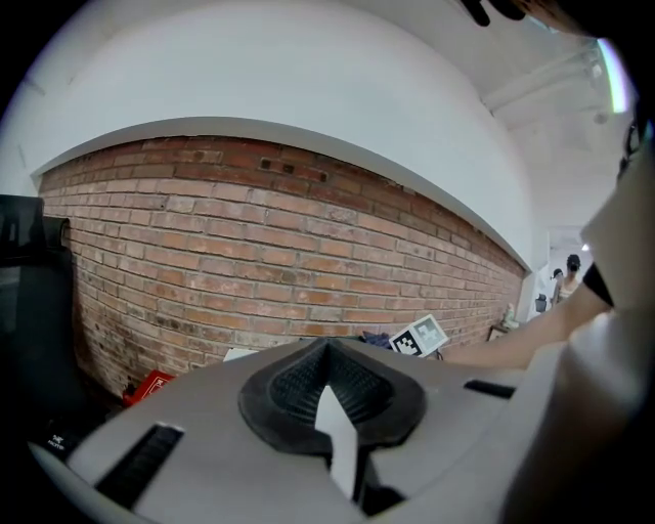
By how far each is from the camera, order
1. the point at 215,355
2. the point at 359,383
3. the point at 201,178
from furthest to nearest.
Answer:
the point at 215,355, the point at 201,178, the point at 359,383

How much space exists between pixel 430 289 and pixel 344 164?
665 mm

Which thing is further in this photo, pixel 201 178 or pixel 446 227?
pixel 446 227

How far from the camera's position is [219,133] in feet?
1.10

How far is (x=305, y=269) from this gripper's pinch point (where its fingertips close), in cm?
39.7

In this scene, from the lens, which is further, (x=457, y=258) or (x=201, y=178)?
(x=457, y=258)

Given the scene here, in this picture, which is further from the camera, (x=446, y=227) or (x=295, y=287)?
(x=446, y=227)

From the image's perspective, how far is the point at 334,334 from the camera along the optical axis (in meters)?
0.54

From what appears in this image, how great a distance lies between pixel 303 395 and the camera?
0.07 metres

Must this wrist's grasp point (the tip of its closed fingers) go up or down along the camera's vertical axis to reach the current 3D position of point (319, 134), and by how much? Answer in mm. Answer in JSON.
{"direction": "up", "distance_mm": 391}

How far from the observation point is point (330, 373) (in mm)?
98

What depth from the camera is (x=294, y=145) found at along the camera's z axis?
40.4cm

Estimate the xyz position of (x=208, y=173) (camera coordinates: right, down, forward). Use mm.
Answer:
(-388, -290, 392)

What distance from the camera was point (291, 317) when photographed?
49.7 cm

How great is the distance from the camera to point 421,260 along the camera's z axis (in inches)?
24.48

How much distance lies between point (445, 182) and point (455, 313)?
0.74m

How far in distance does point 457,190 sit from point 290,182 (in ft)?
2.15

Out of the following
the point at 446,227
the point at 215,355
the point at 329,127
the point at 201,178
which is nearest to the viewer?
the point at 329,127

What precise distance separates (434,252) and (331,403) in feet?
2.37

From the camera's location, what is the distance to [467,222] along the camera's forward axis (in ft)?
2.31

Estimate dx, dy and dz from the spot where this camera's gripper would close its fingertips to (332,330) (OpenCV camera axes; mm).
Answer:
(12, 198, 427)

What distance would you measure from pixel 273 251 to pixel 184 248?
0.30 m

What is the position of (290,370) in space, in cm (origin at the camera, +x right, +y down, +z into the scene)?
(-1.8, 5.5, 6.7)

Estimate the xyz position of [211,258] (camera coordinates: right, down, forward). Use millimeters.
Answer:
(-362, -10, 420)

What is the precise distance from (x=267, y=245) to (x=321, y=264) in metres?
0.19

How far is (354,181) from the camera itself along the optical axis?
51.6 centimetres

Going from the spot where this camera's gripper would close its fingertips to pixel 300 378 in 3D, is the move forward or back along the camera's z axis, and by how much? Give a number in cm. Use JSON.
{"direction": "back", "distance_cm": 3.6}
